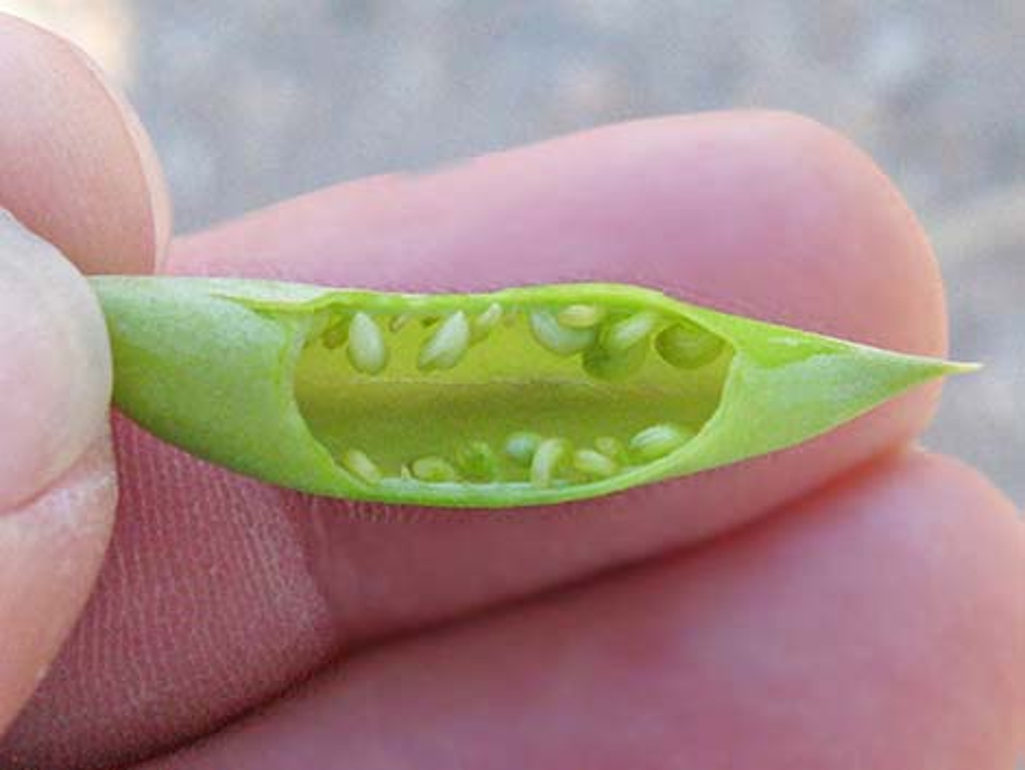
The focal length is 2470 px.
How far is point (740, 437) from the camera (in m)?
0.121
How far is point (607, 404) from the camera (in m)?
0.133
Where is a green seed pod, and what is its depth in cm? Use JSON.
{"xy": [485, 395], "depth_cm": 13.3}
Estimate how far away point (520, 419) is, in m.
0.133
